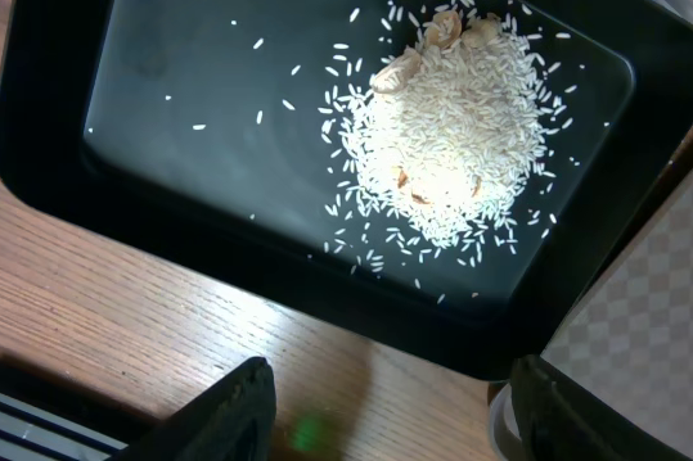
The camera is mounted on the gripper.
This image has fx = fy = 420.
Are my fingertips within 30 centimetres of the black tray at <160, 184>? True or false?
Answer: true
